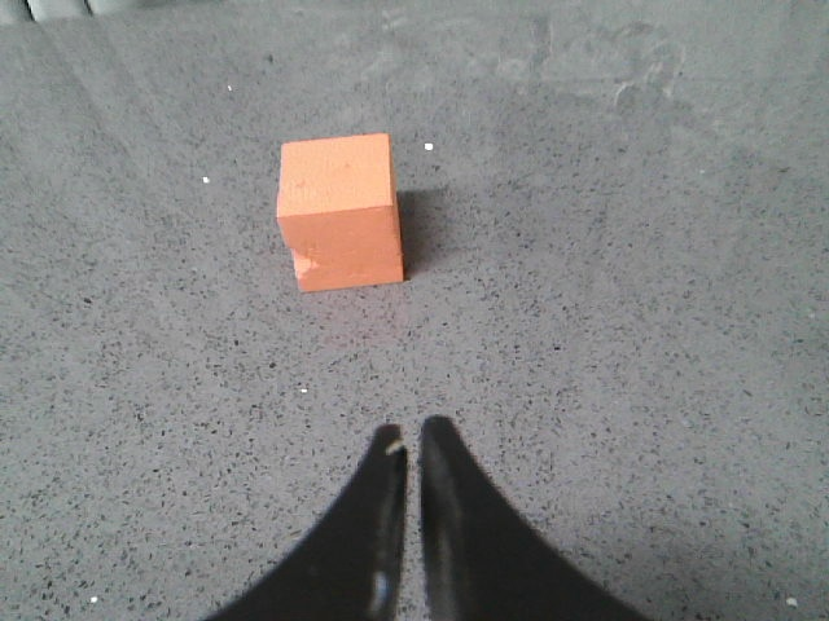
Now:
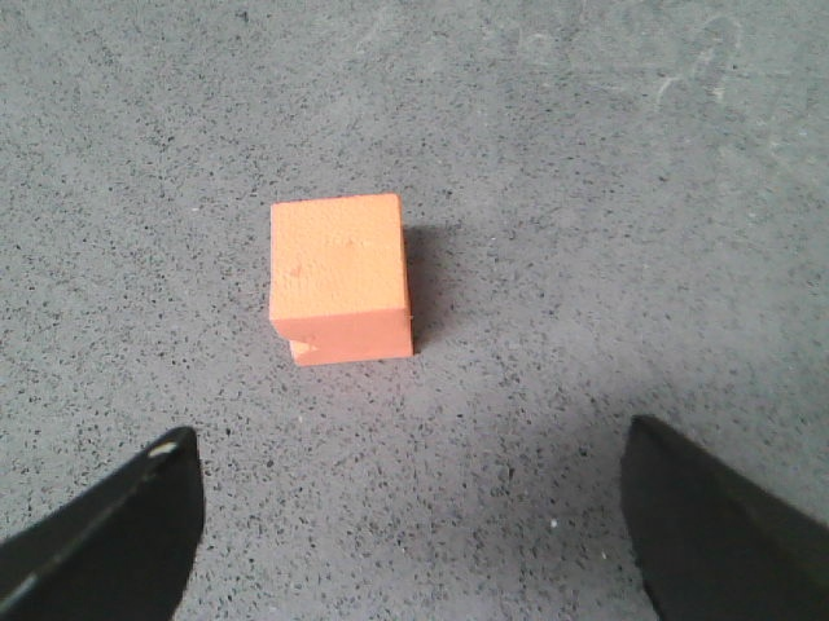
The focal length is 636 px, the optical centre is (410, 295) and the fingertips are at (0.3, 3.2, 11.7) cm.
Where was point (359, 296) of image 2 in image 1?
[352, 198]
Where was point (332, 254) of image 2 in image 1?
[331, 172]
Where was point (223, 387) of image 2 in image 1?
[234, 310]
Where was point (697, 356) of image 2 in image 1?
[658, 272]
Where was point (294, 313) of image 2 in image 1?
[297, 211]
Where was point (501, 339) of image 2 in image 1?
[483, 267]
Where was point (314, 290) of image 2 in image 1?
[314, 195]
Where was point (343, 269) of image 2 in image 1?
[340, 182]
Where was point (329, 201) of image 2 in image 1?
[330, 140]
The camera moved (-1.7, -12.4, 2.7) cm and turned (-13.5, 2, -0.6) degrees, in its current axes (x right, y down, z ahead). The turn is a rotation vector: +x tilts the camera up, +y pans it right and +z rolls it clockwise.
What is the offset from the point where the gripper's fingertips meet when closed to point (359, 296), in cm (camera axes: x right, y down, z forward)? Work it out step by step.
Match in image 1: (352, 198)
Lens distortion: small
With the camera's turn undone = (352, 198) rotated by (13.5, -2, 0.6) degrees = (327, 34)
Shift in y = 34 - 296 = -262 px
Pixels from centre = 34 - 295 = -261 px
Depth = (focal length * move down - pixels from centre * move ahead) / shift = (636 * (-12.4) - (-261) * 2.7) / (-262) = (-7886.4 - (-704.7)) / (-262) = -7181.7 / (-262) = 27.4 cm
Right of the camera = (x - centre x) * depth / focal length = (359 - 410) * 27.4 / 636 = -2.2 cm
Down from the camera = (y - centre y) * depth / focal length = (296 - 295) * 27.4 / 636 = 0.0 cm
From the fingertips = (right, down, depth) - fingertips = (-2.2, 0.0, 27.4) - (0.3, 3.2, 11.7) = (-2.5, -3.2, 15.7) cm
Would the fingertips close on that exact spot? no
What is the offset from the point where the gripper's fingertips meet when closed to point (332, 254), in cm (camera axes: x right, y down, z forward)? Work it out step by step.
Match in image 1: (331, 172)
Lens distortion: small
With the camera's turn undone = (331, 172) rotated by (13.5, -2, 0.6) degrees = (303, 4)
Shift in y = 4 - 254 = -250 px
Pixels from centre = 4 - 295 = -291 px
Depth = (focal length * move down - pixels from centre * move ahead) / shift = (636 * (-12.4) - (-291) * 2.7) / (-250) = (-7886.4 - (-785.7)) / (-250) = -7100.7 / (-250) = 28.4 cm
Right of the camera = (x - centre x) * depth / focal length = (332 - 410) * 28.4 / 636 = -3.5 cm
Down from the camera = (y - centre y) * depth / focal length = (254 - 295) * 28.4 / 636 = -1.8 cm
From the fingertips = (right, down, depth) - fingertips = (-3.5, -1.8, 28.4) - (0.3, 3.2, 11.7) = (-3.8, -5.0, 16.7) cm
Would the fingertips close on that exact spot? no
